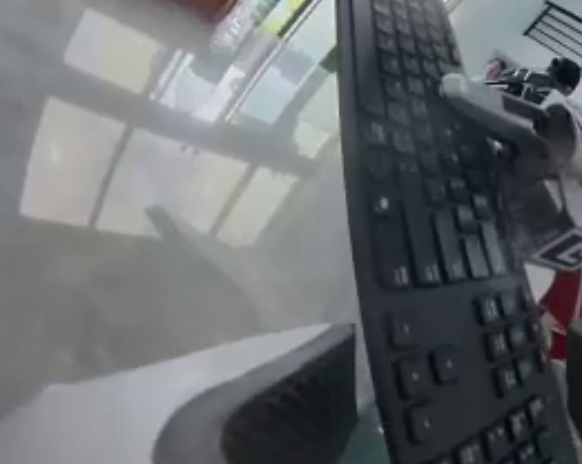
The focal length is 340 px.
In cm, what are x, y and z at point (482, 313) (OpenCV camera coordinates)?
(8.4, 4.2, 14.1)

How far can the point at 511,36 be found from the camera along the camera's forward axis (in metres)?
3.925

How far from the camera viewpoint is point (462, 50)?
3902 mm

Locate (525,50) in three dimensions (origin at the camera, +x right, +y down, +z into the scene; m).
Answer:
(3.335, -2.782, 3.754)

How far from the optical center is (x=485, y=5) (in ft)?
11.226

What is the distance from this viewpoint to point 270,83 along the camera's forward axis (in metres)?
0.395

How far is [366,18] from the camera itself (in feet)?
0.610

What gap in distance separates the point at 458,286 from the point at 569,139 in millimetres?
164

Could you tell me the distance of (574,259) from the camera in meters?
0.197

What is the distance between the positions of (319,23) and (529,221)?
3.984m

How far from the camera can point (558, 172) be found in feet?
0.612

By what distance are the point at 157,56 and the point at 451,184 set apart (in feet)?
0.755

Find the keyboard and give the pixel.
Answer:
[438,300]

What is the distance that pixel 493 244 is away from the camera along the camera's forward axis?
159mm

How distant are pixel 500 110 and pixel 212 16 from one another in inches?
14.75
